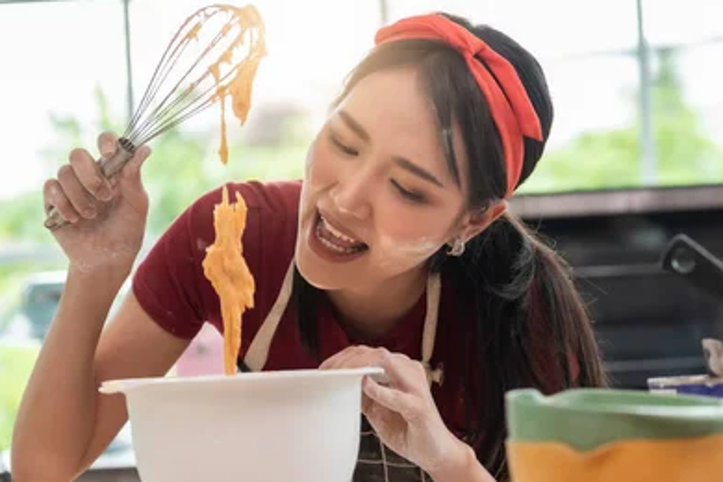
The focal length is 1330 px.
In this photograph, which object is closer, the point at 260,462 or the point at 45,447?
the point at 260,462

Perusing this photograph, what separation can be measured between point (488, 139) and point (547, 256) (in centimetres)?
27

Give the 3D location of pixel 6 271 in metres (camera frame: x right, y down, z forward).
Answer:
(-1.04, 0.09, 3.89)

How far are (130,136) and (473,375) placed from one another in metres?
0.47

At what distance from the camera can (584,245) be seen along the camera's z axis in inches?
101

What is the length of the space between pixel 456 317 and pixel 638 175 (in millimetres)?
2464

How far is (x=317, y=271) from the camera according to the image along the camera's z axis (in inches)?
54.4

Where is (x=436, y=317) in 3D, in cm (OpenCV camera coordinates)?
(9, 9, 153)

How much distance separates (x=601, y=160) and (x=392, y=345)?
2.53m

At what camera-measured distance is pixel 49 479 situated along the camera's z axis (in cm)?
149

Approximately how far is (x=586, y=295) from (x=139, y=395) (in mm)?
1604

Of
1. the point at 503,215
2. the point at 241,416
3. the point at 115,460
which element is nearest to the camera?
the point at 241,416

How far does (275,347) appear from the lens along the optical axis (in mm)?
1524

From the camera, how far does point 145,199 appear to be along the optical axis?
1.40 meters

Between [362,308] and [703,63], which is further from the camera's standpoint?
[703,63]

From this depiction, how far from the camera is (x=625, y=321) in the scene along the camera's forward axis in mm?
2494

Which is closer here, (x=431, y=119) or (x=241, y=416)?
(x=241, y=416)

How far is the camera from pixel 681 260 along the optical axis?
0.88 meters

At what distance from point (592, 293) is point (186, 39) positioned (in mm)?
1277

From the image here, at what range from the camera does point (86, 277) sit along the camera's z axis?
1398mm

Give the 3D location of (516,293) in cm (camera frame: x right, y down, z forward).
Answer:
(17, 6, 149)

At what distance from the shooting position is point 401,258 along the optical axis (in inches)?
54.0

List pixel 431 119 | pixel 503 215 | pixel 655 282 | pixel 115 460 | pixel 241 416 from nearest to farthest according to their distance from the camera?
pixel 241 416
pixel 431 119
pixel 503 215
pixel 655 282
pixel 115 460
